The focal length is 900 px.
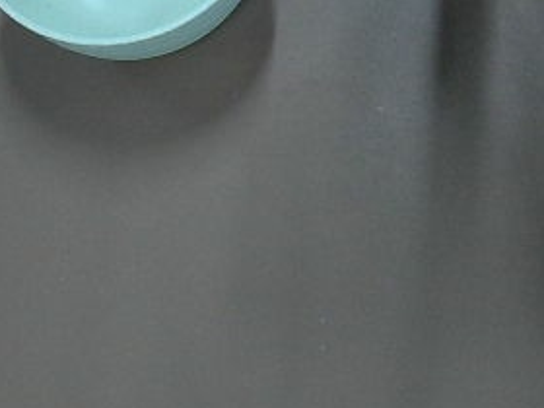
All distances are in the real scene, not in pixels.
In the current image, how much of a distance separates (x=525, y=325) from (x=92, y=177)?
0.685ft

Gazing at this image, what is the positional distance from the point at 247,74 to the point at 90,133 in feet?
0.260

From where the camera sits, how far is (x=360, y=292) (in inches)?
15.43

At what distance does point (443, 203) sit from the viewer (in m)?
0.397

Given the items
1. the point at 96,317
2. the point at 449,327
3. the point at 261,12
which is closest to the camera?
the point at 449,327

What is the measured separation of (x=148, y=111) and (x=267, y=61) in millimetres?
61

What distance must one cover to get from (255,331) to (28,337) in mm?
104

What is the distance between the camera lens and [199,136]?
42.5 centimetres

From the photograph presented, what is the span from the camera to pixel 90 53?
15.81 inches

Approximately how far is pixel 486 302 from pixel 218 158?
139mm

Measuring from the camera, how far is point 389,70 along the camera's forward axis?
42.0 centimetres

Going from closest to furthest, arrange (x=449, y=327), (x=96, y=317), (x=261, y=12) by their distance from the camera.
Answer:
(x=449, y=327), (x=96, y=317), (x=261, y=12)

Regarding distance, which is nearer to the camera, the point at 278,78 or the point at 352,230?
the point at 352,230

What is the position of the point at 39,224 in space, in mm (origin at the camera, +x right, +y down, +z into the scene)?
(-107, 10, 425)

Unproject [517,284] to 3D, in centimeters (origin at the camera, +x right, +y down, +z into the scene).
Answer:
(10.6, 3.5, 38.1)

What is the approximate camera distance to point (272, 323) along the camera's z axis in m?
0.394

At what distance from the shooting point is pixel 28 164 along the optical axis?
17.14 inches

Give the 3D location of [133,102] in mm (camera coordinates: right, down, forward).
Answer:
(-65, -48, 436)

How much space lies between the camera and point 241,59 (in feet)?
1.423

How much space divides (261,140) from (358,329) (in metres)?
0.099

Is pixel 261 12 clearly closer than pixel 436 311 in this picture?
No

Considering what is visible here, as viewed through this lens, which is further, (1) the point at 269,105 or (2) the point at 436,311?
(1) the point at 269,105

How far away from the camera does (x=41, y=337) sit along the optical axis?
41.0 centimetres
